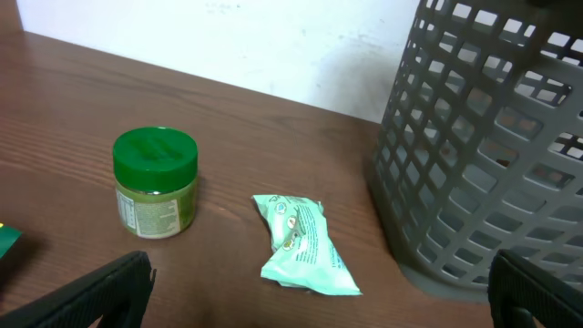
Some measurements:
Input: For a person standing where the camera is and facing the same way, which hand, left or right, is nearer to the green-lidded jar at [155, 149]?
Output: left
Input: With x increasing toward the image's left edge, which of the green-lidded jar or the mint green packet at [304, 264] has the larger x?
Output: the green-lidded jar
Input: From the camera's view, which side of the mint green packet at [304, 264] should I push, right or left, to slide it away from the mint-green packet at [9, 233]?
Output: left
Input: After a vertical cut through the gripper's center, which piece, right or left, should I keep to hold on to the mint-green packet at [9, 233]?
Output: left
